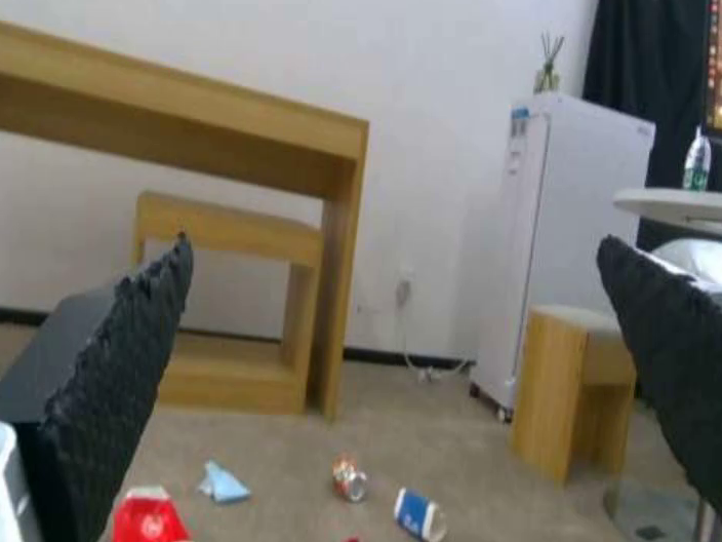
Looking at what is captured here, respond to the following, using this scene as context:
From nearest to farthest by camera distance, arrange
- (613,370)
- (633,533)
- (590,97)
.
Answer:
(633,533) < (613,370) < (590,97)

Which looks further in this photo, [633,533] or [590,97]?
[590,97]

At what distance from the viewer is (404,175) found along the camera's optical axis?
2.352 metres

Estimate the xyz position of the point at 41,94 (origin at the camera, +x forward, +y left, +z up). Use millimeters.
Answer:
(1577, 1046, 432)

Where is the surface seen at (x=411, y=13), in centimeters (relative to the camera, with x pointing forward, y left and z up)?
(227.8, -23.3, 90.0)

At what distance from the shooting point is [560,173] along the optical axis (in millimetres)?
1936

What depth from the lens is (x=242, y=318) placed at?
7.016 feet

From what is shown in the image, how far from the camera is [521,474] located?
1.610 m

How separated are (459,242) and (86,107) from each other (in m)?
1.690

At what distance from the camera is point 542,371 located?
1.678 m

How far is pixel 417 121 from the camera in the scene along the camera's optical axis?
92.38 inches

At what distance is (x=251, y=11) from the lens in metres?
2.040

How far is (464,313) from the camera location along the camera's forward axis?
2537 mm

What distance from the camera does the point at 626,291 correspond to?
120 mm

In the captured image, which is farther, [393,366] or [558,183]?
[393,366]

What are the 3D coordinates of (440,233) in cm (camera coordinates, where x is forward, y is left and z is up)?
(245.0, -39.0, 13.9)

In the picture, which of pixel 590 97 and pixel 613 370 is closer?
pixel 613 370

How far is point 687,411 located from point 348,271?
152.8 cm

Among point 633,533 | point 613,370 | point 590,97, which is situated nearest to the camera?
point 633,533

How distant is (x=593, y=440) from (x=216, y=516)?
1.381m

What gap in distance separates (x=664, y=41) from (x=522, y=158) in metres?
1.420

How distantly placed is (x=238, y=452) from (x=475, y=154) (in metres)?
1.648

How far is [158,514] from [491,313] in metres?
1.533
